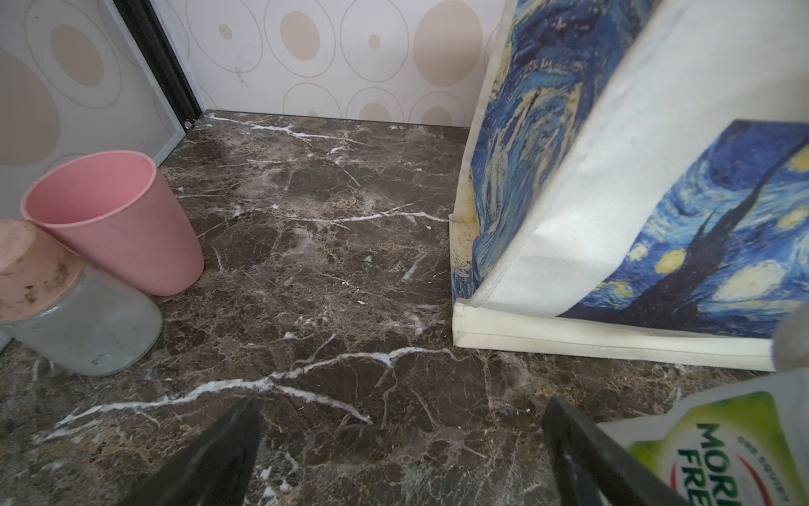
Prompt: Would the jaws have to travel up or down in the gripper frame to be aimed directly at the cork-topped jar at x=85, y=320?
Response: It's down in the gripper's frame.

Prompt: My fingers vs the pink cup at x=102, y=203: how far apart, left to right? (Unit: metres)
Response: Should be 0.245 metres left.

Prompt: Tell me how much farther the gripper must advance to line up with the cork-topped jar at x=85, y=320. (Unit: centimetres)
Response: That'd be 9.0 centimetres.

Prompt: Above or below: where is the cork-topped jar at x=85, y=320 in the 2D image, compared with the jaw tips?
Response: In the 2D image, the cork-topped jar at x=85, y=320 is above the jaw tips.

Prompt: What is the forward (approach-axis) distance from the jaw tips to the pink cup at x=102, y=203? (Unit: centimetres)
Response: Something like 16.2 centimetres.

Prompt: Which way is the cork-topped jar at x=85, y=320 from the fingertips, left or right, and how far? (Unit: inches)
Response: Looks like 8.5 inches left.

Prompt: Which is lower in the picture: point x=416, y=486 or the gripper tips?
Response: Point x=416, y=486 is lower in the picture.

